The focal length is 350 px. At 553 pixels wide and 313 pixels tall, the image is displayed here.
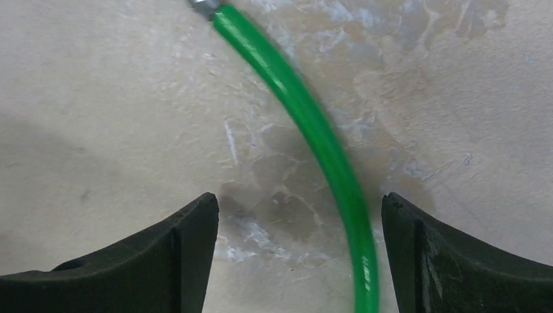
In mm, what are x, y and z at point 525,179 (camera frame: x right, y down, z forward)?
(107, 10, 142)

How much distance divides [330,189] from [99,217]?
10.8 cm

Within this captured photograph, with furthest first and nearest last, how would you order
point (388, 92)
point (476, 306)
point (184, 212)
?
point (388, 92) → point (184, 212) → point (476, 306)

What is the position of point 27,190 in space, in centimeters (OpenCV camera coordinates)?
(-11.5, 1.6, 17.0)

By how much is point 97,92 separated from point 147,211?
2.22 inches

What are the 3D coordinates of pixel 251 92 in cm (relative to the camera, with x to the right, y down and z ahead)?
(-1.0, -2.7, 14.8)

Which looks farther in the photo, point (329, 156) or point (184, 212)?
point (329, 156)

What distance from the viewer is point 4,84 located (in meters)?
0.160

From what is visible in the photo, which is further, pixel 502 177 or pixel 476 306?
pixel 502 177

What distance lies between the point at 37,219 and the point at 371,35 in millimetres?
173

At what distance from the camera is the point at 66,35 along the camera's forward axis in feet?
0.498

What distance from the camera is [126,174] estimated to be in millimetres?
163

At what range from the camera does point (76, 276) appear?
0.208ft

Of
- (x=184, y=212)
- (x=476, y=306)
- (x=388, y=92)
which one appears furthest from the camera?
(x=388, y=92)

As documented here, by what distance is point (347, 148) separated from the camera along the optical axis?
148 millimetres

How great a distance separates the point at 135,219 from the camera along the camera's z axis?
167 mm

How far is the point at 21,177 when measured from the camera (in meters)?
0.169

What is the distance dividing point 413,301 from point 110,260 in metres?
0.086

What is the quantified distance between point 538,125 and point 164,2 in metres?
0.161

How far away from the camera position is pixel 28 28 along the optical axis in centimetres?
15.3

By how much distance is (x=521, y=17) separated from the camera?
12.9 cm

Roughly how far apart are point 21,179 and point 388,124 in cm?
16.8

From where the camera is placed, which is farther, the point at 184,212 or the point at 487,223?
the point at 487,223
